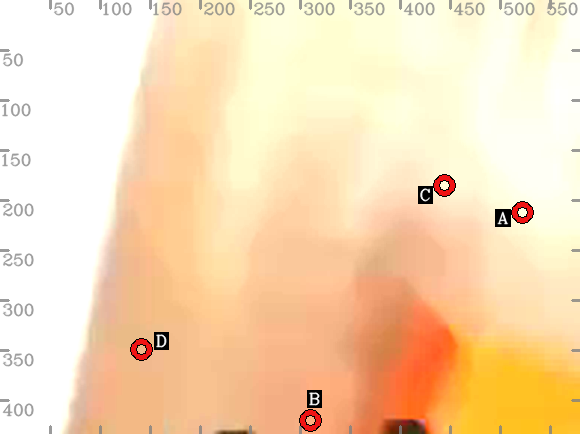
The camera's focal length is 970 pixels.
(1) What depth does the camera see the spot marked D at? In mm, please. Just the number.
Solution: 176
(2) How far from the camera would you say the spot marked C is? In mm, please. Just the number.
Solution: 177
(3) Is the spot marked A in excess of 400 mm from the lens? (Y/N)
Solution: N.
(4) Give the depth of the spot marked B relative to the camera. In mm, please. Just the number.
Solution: 179
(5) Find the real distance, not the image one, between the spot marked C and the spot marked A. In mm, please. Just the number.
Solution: 15
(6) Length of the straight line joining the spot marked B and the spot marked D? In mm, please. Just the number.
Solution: 34
